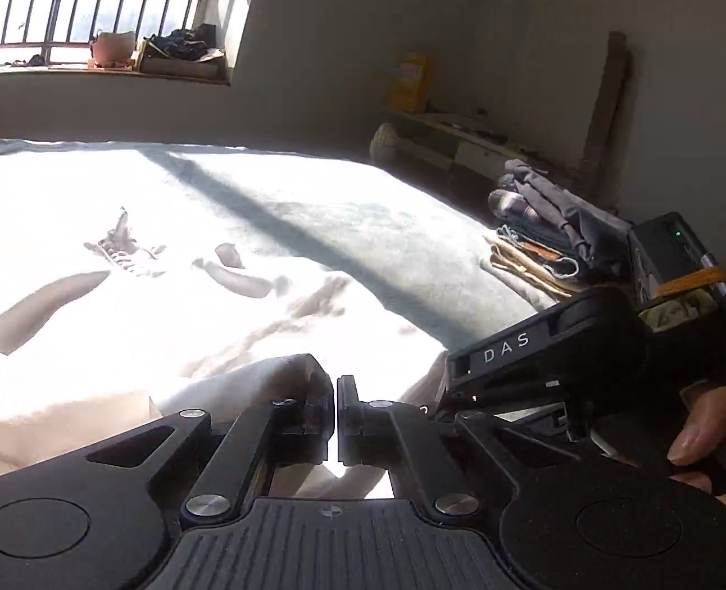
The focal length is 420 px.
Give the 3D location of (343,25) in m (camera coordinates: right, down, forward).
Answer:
(-0.062, -1.092, 1.463)

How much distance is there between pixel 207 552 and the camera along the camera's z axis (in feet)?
0.159

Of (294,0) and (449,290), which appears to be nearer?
(449,290)

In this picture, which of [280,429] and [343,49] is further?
[343,49]

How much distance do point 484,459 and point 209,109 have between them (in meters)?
1.634

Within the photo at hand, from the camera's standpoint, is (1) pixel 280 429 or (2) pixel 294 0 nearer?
(1) pixel 280 429

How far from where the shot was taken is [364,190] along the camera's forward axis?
843 millimetres

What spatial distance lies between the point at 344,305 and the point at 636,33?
68.24 inches

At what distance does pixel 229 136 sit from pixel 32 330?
4.754 feet

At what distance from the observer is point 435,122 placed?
5.098 ft

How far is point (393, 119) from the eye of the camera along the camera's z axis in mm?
1716

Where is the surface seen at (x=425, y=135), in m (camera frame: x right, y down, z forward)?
(0.256, -0.637, 1.602)

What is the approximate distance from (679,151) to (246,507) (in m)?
1.725

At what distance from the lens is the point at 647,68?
1190 millimetres

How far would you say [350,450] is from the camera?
10.3 centimetres

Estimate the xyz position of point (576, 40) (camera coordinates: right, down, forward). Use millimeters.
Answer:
(933, -1069, 1389)

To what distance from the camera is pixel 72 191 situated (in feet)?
1.570

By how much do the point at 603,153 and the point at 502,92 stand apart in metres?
0.573

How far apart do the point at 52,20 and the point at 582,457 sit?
2.350 m

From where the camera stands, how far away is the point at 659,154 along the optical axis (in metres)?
1.234

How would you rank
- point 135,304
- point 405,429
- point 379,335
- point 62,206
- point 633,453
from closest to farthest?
point 405,429 < point 633,453 < point 135,304 < point 379,335 < point 62,206

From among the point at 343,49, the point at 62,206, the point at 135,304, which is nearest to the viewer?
the point at 135,304

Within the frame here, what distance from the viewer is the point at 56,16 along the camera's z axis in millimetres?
1274
